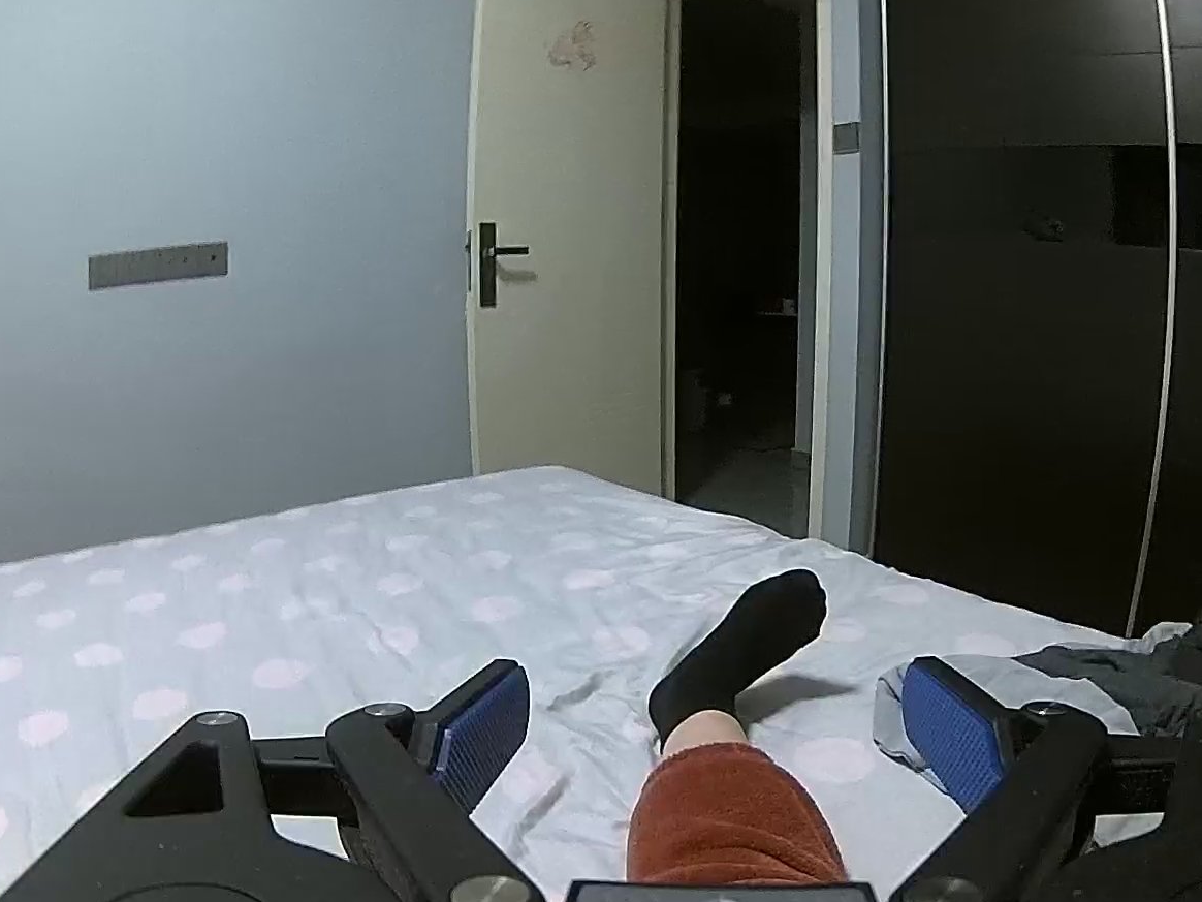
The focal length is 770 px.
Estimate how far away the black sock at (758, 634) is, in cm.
72.8
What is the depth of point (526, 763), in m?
0.618
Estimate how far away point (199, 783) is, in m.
0.078
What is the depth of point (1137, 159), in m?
1.465
